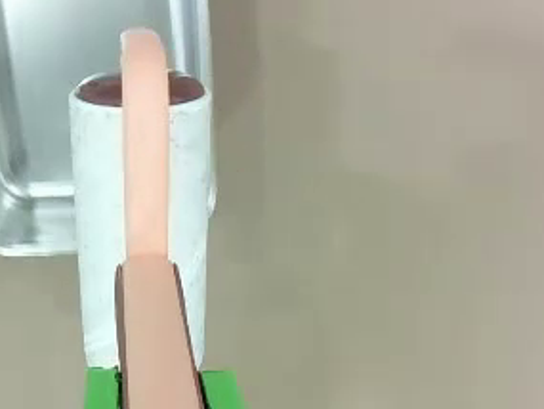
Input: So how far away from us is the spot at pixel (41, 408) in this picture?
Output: 41.6 centimetres from the camera.
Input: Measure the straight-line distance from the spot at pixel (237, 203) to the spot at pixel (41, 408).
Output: Just about 18.7 centimetres.
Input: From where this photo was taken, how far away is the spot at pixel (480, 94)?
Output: 38.0 centimetres, roughly.
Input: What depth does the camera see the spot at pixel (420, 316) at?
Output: It's 42.6 centimetres away.
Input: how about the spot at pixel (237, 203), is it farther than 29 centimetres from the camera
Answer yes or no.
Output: Yes
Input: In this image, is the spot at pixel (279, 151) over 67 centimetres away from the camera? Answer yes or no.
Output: No
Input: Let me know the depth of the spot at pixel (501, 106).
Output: That's 38.4 centimetres.
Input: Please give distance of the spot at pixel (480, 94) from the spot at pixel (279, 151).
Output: Best guess: 11.9 centimetres.
